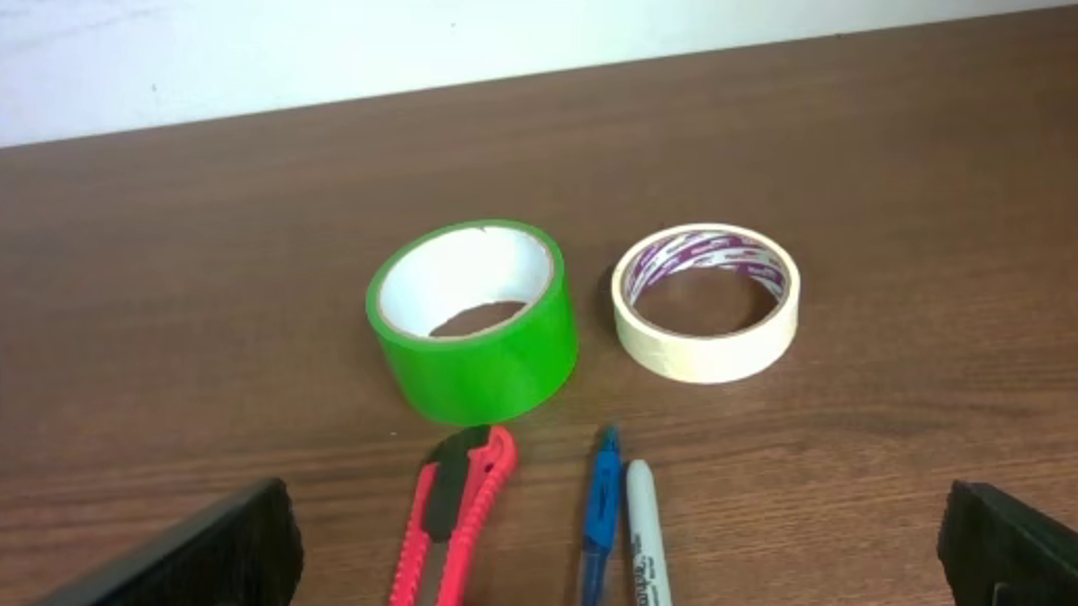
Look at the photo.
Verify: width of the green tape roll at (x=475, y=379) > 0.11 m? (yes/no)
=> No
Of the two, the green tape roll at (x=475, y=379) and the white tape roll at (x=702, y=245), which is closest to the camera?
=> The green tape roll
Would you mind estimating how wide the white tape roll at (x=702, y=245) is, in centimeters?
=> 8.5 cm
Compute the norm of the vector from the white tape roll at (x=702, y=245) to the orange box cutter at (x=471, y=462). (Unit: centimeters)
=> 16.5 cm
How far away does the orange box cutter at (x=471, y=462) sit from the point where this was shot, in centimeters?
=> 27.7 cm
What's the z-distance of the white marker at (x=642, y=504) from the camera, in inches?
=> 10.1 in
